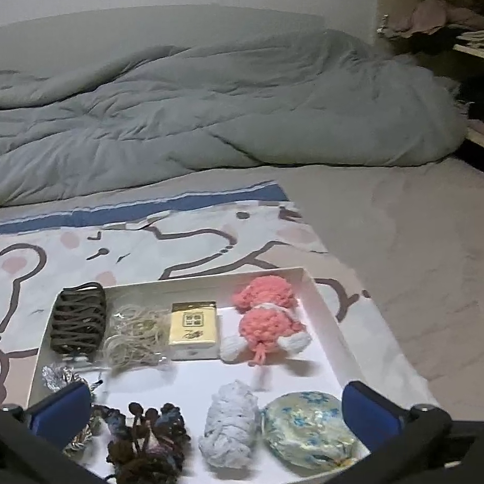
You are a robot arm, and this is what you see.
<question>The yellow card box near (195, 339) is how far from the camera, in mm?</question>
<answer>The camera is 420 mm from the yellow card box near (195, 339).</answer>
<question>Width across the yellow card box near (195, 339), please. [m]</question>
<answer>0.053 m, roughly.</answer>
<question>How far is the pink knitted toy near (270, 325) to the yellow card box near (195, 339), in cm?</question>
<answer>The distance is about 8.3 cm.</answer>
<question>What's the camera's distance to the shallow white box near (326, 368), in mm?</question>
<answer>The shallow white box near (326, 368) sits about 418 mm away.</answer>
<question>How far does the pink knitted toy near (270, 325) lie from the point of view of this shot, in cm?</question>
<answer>Somewhere near 40.7 cm.</answer>
